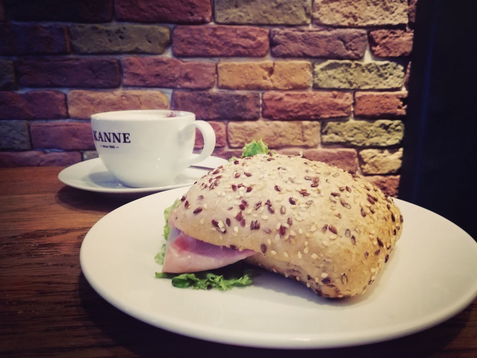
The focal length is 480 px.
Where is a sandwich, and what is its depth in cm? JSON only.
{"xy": [284, 223], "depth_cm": 28.7}
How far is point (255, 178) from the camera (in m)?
0.31
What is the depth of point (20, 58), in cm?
51.2
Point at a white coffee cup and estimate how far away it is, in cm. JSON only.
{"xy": [149, 144], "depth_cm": 40.8}
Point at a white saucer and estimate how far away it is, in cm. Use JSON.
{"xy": [114, 187], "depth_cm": 41.4}
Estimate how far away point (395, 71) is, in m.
0.54
